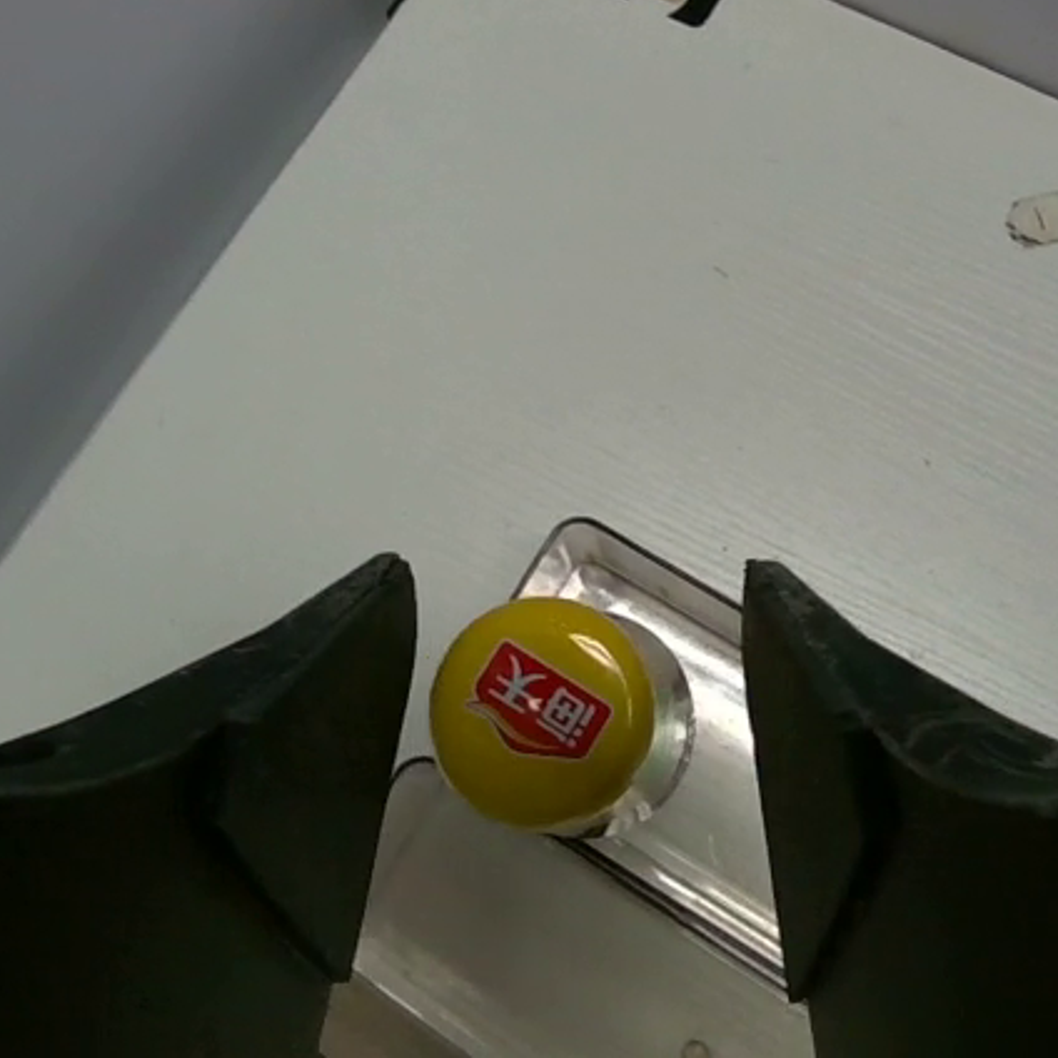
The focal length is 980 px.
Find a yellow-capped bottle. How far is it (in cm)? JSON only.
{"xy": [560, 702], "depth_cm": 13.9}
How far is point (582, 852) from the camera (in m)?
0.309
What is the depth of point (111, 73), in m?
0.338
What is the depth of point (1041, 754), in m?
0.075
